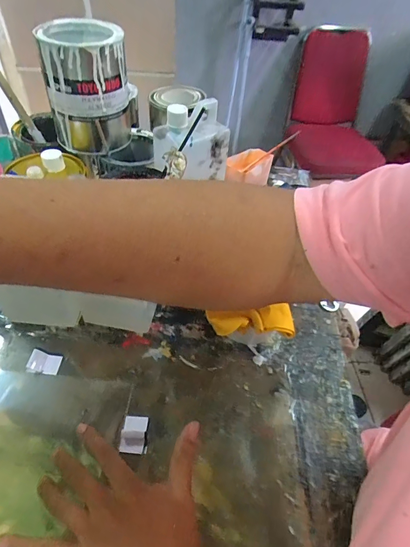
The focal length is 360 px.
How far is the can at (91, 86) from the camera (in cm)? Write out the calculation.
Opposite edges: (73, 17), (105, 154)
Actual size ≈ 19.3 cm
Size in the image = √((105 - 73)² + (154 - 17)²) = 141 px
Depth = focal length · actual size / size in the image = 360 · 19.3 / 141 = 49.3 cm
